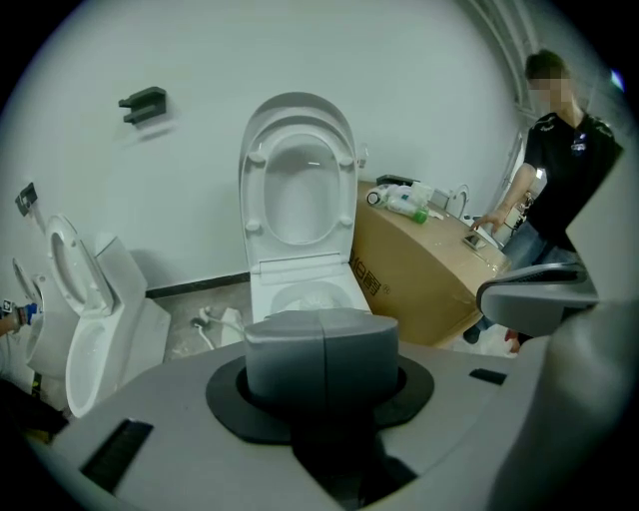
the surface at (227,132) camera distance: 0.436 meters
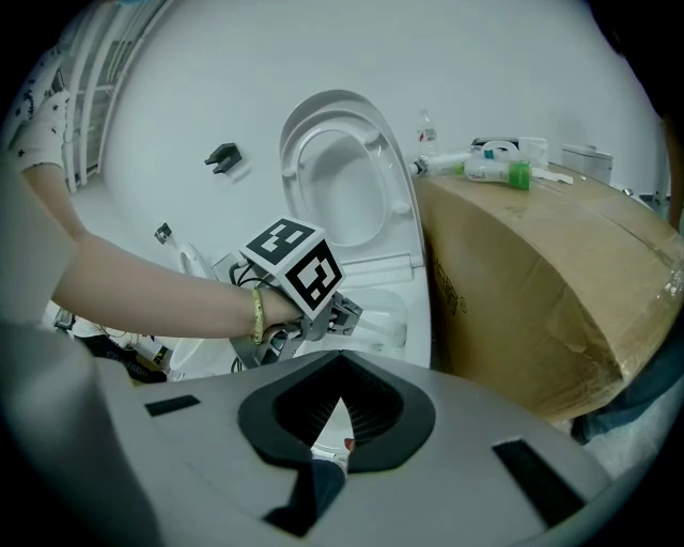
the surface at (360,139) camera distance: 0.322 meters
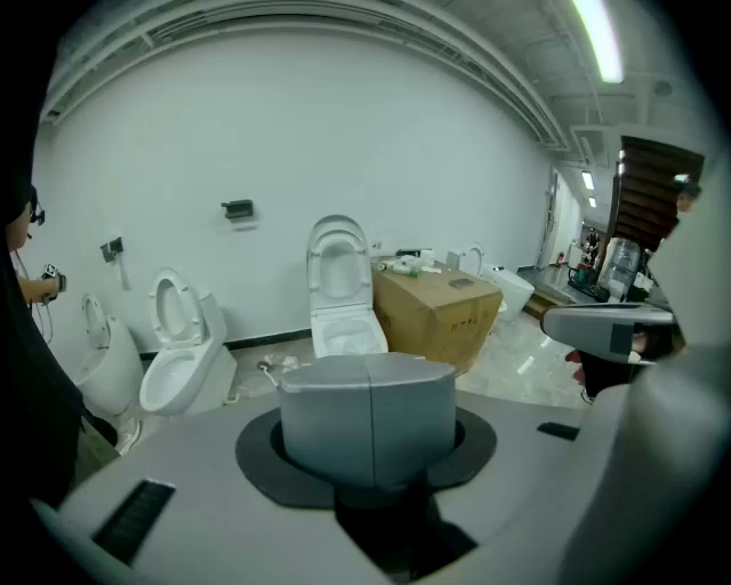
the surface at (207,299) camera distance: 0.808 meters
